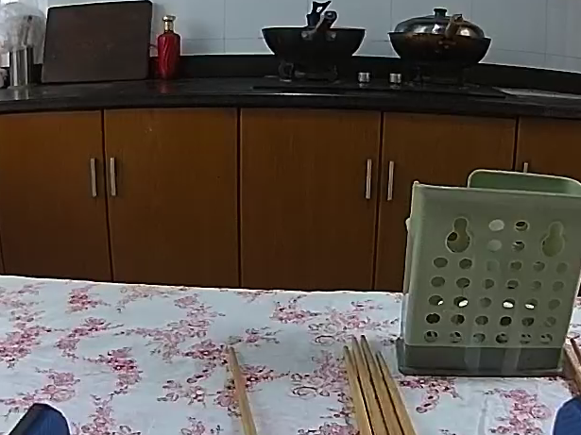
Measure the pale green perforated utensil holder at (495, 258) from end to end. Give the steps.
Real span: about 15.3 cm
Edge pixels: (489, 375), (507, 172)
Span in pixels = sqrt((507 - 489)^2 + (375 - 172)^2) = 204 px
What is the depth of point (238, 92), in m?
1.512
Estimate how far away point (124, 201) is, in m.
1.551
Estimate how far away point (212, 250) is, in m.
1.596
